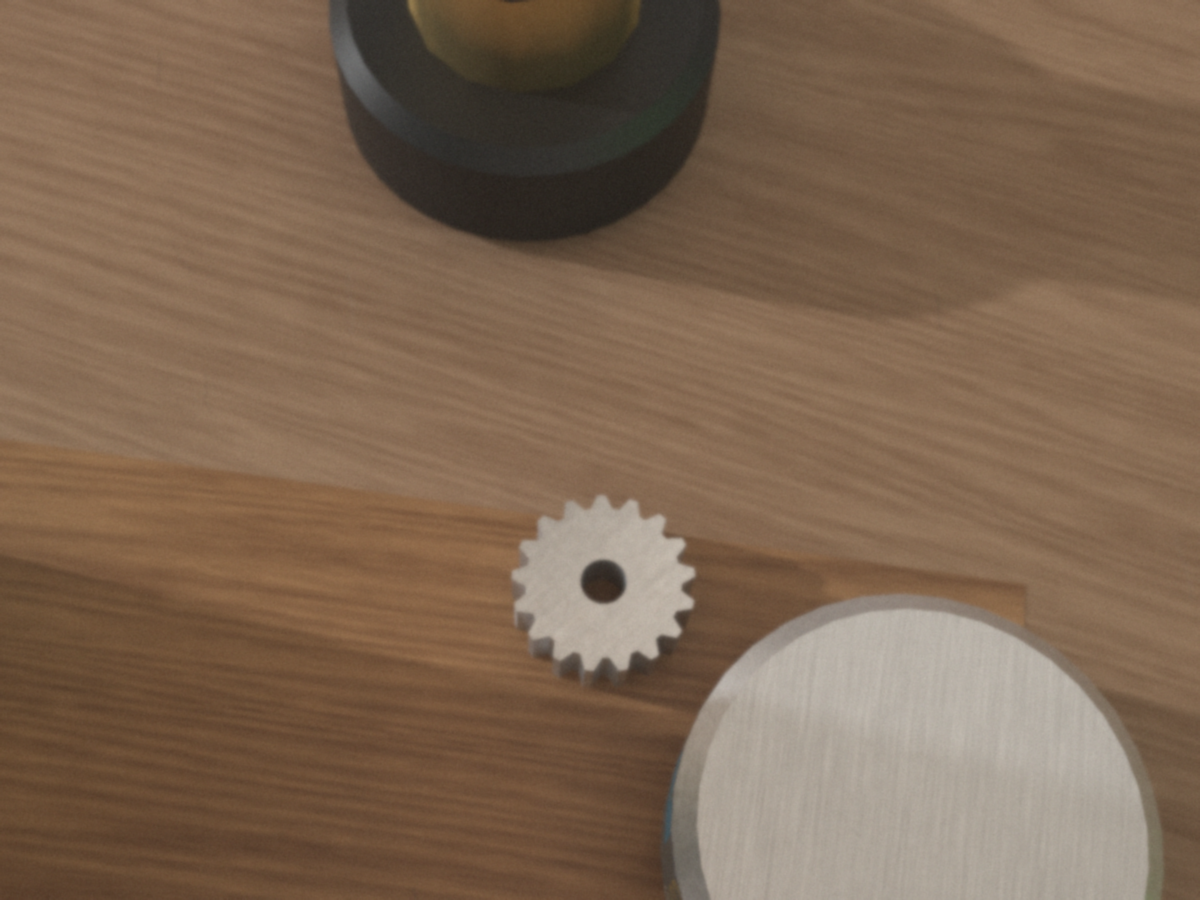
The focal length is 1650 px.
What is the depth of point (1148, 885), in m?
0.279
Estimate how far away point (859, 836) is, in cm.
28.0
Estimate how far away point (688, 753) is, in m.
0.287
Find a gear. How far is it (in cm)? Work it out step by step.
Location: (616, 561)
Edge pixels: (603, 495), (603, 674)
Apparent size = 674 − 495 = 179 px
Real size ≈ 3.5 cm
Depth = focal length × real size ÷ apparent size = 1650 × 3.5 ÷ 179 = 32.3 cm
